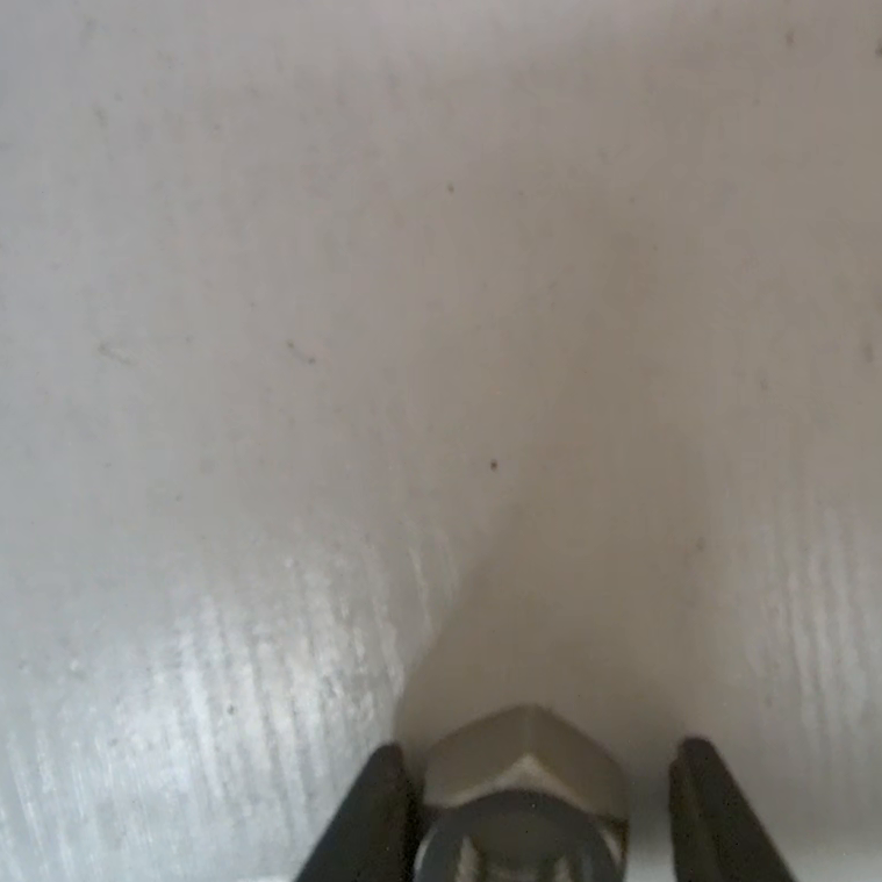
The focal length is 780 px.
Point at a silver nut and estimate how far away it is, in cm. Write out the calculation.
Location: (522, 854)
Endpoints: (424, 833), (625, 852)
Apparent span = √((625 - 424)² + (852 - 833)²) = 202 px
Actual span ≈ 2.2 cm
Distance from the camera = focal length × actual span / apparent span = 780 × 2.2 / 202 = 8.5 cm
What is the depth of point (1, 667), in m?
0.093
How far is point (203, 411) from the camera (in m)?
0.089
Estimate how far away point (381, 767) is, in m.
0.090
